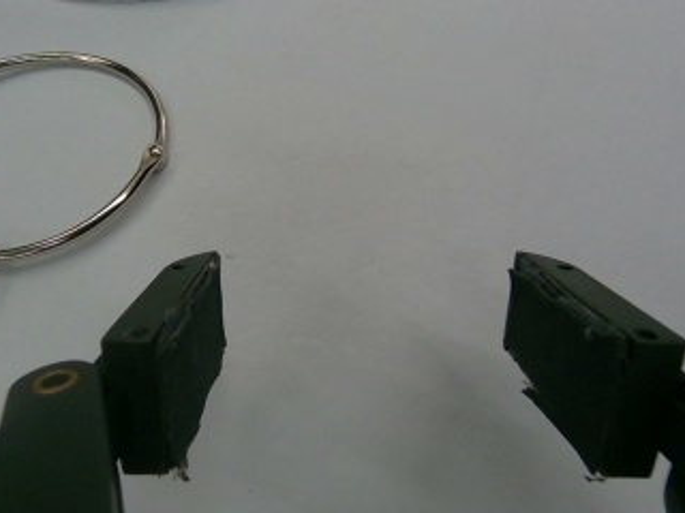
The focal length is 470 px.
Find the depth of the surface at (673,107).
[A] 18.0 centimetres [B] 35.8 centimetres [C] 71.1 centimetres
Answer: A
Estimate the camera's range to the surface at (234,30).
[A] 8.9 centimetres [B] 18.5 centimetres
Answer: B
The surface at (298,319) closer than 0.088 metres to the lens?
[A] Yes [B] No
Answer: B
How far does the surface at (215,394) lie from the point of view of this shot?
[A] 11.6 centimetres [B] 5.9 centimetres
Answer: A
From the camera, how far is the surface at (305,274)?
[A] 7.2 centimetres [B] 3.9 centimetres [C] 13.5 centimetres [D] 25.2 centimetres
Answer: C
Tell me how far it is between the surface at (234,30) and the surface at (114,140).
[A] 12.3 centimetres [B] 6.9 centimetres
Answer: B
